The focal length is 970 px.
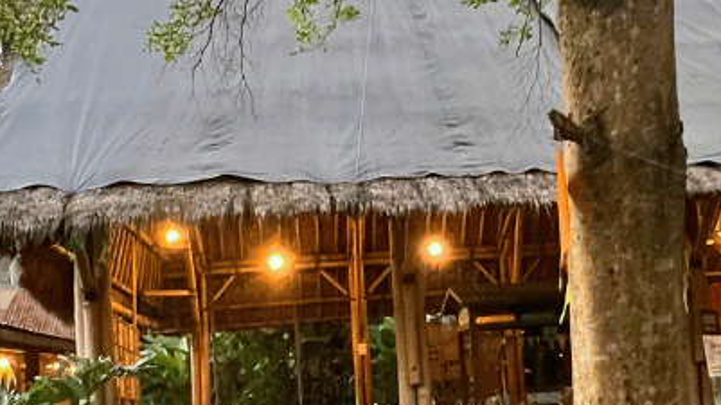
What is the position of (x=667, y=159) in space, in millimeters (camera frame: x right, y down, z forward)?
(847, -119, 2626)

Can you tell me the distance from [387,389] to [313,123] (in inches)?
420

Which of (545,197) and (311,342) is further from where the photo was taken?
(311,342)

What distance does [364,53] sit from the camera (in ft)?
26.5

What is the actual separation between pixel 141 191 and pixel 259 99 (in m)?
1.46

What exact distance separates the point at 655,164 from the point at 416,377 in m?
4.57

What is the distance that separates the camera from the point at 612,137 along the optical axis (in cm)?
264

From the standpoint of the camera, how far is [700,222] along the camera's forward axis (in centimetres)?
797

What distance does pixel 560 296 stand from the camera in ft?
31.9

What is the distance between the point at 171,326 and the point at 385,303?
275 cm

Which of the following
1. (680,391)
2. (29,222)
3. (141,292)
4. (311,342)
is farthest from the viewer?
(311,342)

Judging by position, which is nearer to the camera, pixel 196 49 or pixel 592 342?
pixel 592 342

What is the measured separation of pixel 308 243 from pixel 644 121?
8.83 metres

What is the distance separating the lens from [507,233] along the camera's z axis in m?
10.6

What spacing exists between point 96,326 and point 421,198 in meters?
2.34

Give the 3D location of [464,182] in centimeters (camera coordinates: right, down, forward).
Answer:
(68, -12, 622)

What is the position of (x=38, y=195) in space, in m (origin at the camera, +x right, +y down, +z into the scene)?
(-1.91, -0.02, 6.07)

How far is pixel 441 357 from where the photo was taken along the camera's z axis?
12025 millimetres

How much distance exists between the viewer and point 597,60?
2713 mm

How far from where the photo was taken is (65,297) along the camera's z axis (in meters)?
8.44

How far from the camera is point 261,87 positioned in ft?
24.4

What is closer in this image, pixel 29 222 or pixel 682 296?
pixel 682 296

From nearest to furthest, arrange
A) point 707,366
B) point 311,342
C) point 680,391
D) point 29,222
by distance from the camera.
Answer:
point 680,391, point 29,222, point 707,366, point 311,342
